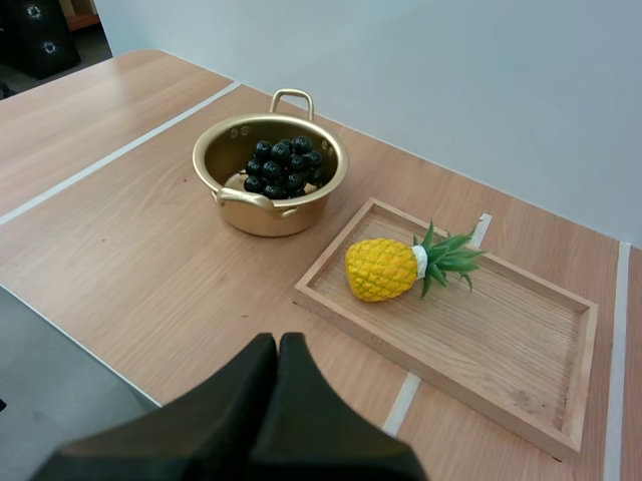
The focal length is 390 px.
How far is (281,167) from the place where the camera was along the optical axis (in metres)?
0.417

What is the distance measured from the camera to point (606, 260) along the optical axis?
46.4cm

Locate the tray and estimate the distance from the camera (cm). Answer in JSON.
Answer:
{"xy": [502, 342], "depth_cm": 36.7}

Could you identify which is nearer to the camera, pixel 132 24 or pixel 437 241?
pixel 437 241

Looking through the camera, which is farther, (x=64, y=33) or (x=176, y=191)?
(x=64, y=33)

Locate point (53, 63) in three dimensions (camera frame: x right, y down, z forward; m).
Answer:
(-1.368, -0.911, 1.937)

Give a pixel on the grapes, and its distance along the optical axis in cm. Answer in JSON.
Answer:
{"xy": [282, 165], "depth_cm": 41.9}

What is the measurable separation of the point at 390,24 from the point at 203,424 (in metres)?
0.517

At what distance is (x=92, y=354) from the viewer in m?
0.331

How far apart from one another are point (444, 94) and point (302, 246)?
26.8 cm

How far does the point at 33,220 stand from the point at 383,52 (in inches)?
18.12

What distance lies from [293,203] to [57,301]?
23.9 centimetres

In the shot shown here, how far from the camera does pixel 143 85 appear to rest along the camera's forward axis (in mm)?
628

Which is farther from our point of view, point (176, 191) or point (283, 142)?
point (176, 191)

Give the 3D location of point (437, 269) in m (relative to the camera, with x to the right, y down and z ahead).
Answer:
(0.104, 0.023, 0.362)

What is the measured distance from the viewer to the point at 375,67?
1.701 ft

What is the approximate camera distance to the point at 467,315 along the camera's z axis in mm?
385

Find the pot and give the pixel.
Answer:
[269, 195]

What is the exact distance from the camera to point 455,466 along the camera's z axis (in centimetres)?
29.9

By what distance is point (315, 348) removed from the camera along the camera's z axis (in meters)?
0.354
